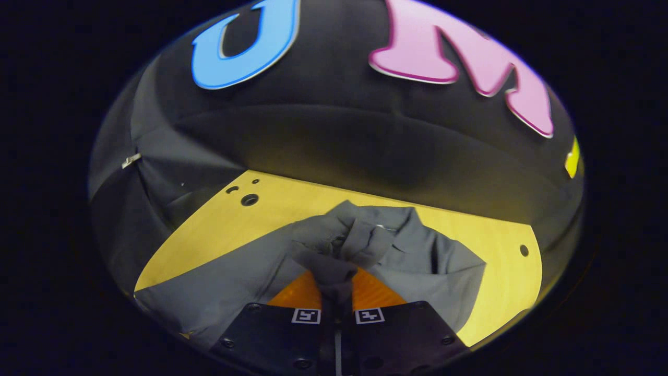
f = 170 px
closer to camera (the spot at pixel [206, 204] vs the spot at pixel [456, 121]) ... the spot at pixel [456, 121]
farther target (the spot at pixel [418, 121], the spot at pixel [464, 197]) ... the spot at pixel [464, 197]
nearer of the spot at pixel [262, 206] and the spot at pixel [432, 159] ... the spot at pixel [432, 159]
